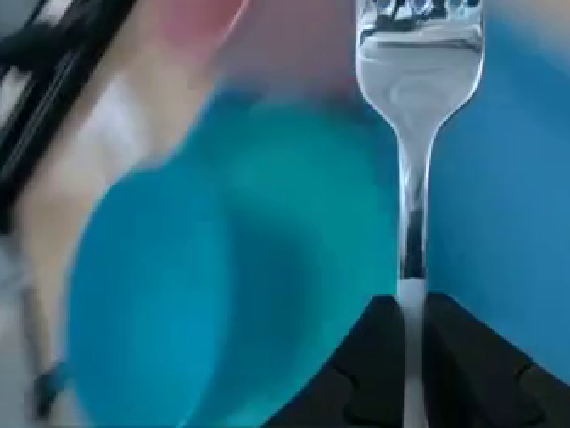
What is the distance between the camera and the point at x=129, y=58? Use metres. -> Around 0.522 metres.
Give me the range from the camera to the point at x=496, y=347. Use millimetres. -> Somewhere near 76 millimetres.
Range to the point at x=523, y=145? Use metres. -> The point at x=523, y=145 sits about 0.245 metres away.
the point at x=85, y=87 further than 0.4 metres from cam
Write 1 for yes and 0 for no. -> 1
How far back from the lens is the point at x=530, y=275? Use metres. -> 0.235 metres from the camera.
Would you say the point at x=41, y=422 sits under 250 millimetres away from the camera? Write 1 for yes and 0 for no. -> 0
